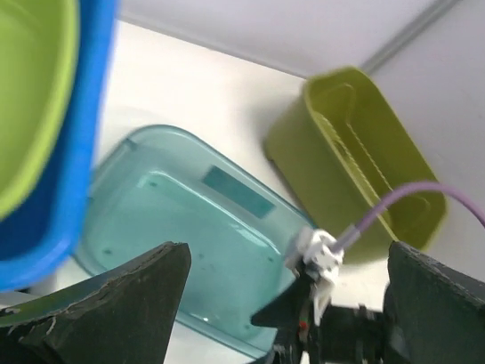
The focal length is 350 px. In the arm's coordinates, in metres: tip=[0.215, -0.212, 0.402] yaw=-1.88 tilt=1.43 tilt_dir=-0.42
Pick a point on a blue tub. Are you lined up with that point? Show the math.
Blue tub: pixel (40, 232)
Spot straight below the gripper: (88, 346)
Offset right in the image ≈ -0.087 m
Offset up in the image ≈ 0.043 m
Image right, in the arm's axes = (cos(yaw), sin(yaw)) = (cos(-1.88), sin(-1.88)) = (-0.304, -0.953)
Image up, in the arm's axes = (-sin(yaw), cos(yaw)) = (0.953, -0.304)
Move = offset right × image right + offset up × image up = -0.087 × (-0.304, -0.953) + 0.043 × (0.953, -0.304) = (0.067, 0.070) m
Target = tip + move = (0.215, -0.212) + (0.067, 0.070) = (0.282, -0.142) m
Distance to move = √(0.067² + 0.070²) = 0.097 m
Lined up (within 0.02 m)? 0.097 ≥ 0.02, so no
